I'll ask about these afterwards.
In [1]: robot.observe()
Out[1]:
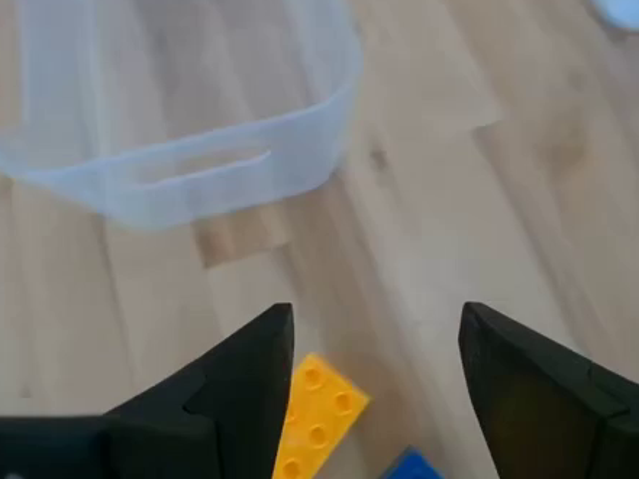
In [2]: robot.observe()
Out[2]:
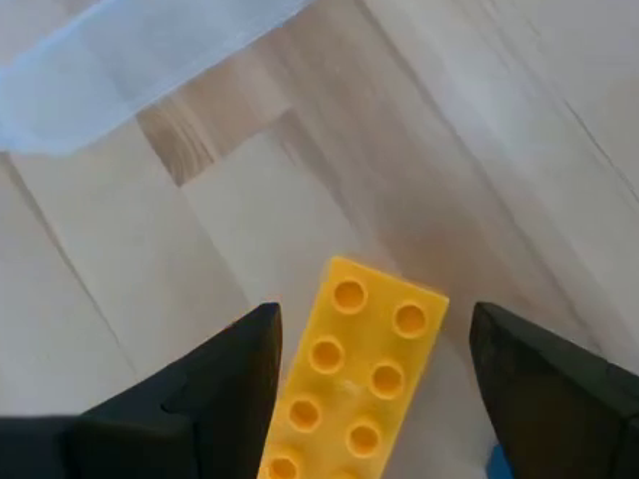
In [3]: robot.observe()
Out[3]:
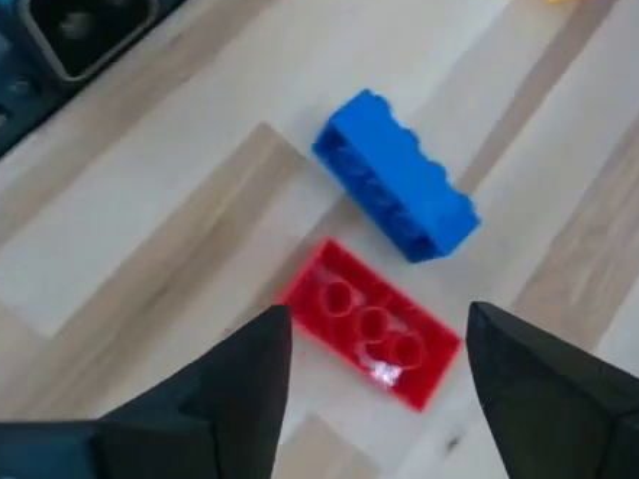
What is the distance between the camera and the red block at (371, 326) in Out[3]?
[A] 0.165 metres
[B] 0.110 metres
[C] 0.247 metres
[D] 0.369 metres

[A]

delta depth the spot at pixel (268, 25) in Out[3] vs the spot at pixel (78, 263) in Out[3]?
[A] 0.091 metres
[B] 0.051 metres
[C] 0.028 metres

[C]

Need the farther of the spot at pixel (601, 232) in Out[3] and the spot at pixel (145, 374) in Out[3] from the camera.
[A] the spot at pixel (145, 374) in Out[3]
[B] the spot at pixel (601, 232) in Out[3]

[B]

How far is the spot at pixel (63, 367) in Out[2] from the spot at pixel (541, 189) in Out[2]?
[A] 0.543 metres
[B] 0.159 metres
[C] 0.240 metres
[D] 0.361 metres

[B]

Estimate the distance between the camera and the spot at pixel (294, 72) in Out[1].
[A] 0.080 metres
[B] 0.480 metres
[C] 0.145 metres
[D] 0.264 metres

[D]

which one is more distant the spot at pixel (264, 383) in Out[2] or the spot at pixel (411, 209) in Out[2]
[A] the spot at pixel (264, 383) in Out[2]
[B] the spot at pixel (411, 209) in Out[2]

[B]

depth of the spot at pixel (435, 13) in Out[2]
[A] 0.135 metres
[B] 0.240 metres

[A]

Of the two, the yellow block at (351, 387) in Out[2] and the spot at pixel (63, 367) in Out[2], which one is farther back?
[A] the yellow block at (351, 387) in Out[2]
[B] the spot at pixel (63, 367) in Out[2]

[B]

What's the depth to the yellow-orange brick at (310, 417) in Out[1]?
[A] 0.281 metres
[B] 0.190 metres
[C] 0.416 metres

[B]

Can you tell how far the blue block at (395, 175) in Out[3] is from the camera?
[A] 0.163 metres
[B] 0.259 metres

[A]

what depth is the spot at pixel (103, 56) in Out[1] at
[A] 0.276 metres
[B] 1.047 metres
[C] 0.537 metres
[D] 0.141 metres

[A]

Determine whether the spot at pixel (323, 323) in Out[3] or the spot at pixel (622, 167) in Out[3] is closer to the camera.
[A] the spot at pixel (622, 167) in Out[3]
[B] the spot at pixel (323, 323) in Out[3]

[B]

